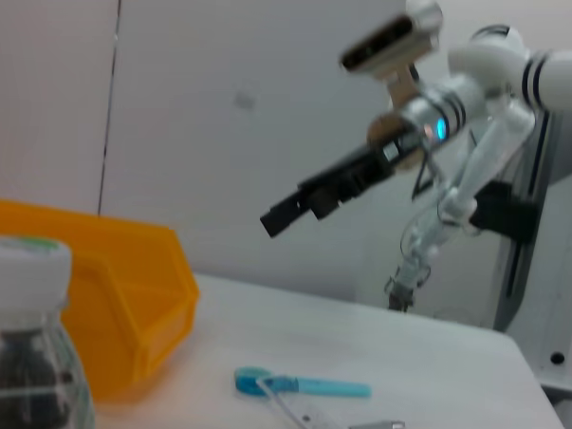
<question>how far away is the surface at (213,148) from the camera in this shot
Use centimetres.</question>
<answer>82.9 centimetres.</answer>
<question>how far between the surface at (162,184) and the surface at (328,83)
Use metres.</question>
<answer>0.279 metres.</answer>
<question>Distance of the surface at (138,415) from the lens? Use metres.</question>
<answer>0.426 metres.</answer>
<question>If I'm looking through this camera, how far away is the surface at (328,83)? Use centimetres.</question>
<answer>79.9 centimetres.</answer>
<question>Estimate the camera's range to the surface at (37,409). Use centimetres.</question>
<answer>17.9 centimetres.</answer>
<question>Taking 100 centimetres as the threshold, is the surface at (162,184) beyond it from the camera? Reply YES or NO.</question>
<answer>NO.</answer>
